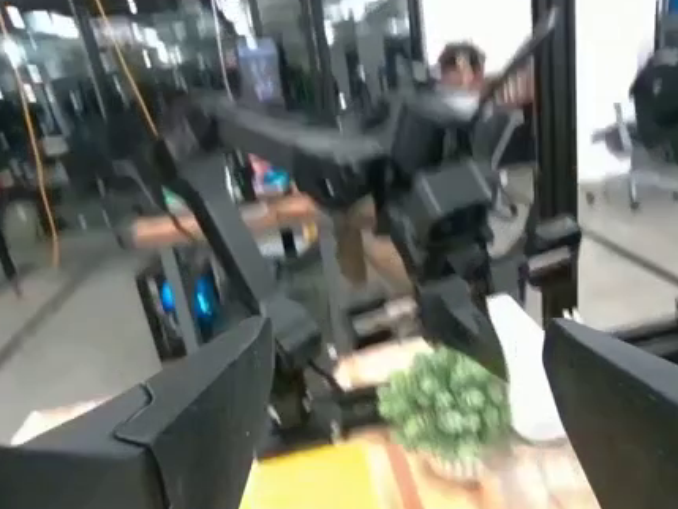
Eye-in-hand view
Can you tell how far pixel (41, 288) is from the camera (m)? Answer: It's about 4.09 meters away.
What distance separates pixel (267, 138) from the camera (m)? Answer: About 0.50 meters from the camera.
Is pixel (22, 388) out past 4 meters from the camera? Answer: no
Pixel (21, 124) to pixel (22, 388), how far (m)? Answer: Approximately 2.43 meters.
